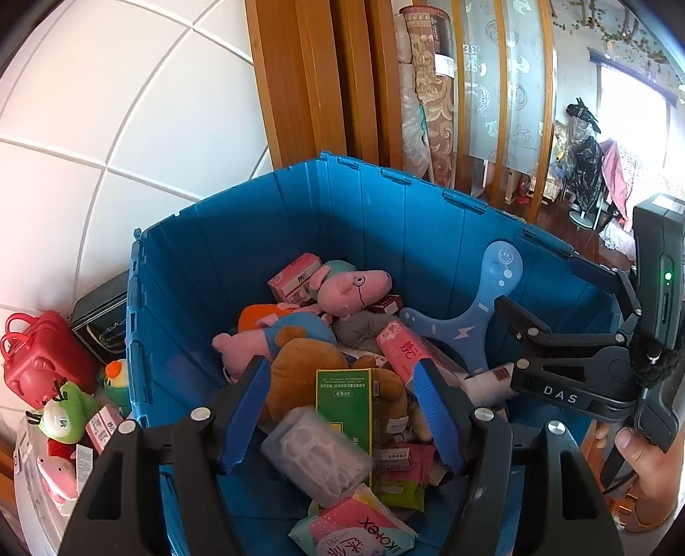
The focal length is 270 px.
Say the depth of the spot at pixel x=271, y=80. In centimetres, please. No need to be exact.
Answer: roughly 49 centimetres
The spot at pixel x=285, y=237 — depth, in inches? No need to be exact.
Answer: roughly 20 inches
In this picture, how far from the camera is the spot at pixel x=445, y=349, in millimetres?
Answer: roughly 365 millimetres
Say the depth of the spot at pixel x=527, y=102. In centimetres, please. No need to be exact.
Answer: roughly 74 centimetres
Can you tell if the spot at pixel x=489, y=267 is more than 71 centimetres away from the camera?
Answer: no
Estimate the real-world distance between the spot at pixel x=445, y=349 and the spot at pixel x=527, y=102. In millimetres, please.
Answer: roughly 1098 millimetres
